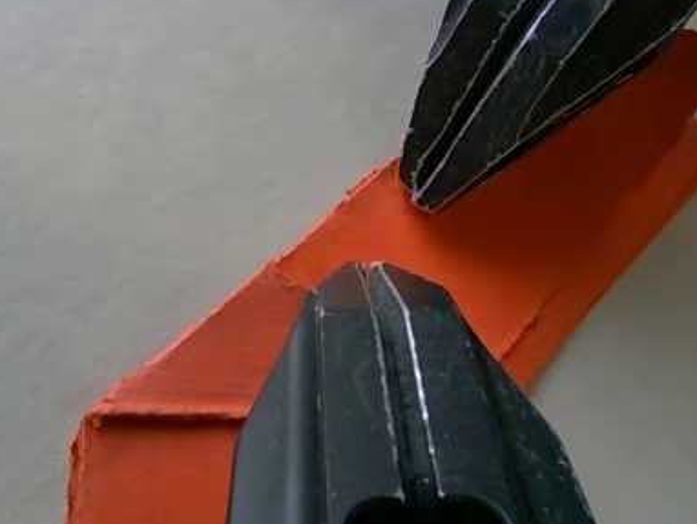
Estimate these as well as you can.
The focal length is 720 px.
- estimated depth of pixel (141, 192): 10.9 centimeters
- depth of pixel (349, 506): 5.8 centimeters
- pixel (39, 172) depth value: 10.7 centimeters
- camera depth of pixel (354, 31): 13.0 centimeters
